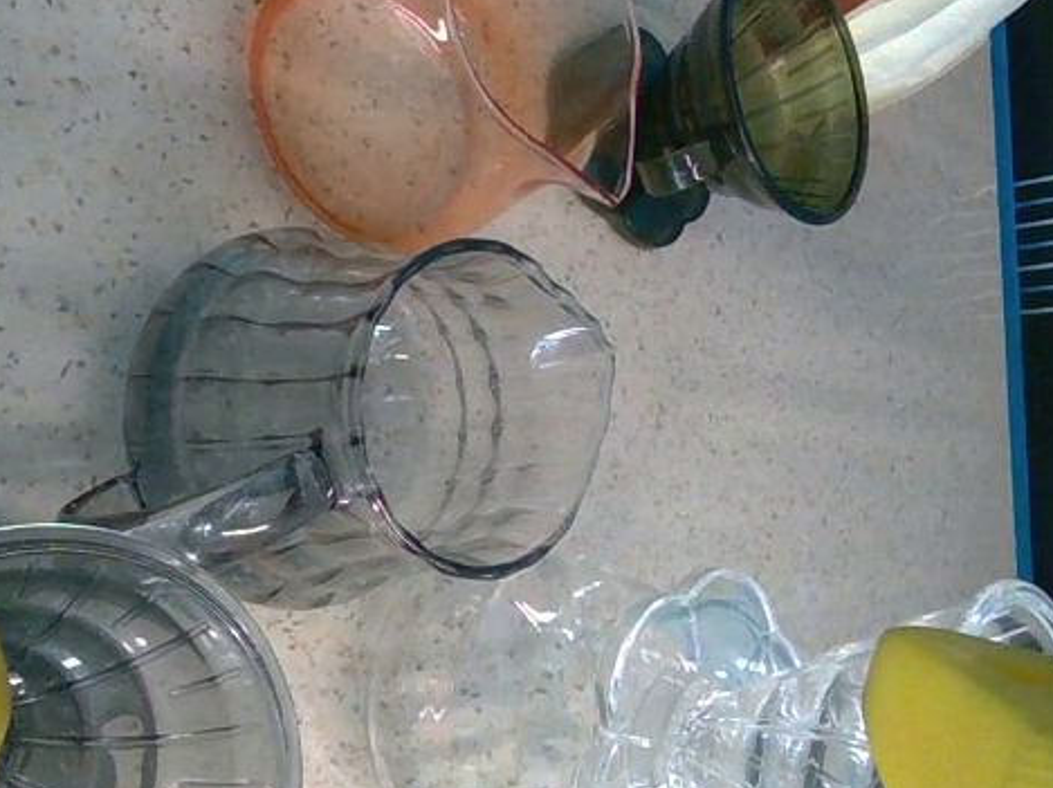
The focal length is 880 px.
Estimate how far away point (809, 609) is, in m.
0.46
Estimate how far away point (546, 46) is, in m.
0.27
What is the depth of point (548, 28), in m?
0.27
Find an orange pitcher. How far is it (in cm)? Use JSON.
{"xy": [468, 86], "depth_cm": 22.1}
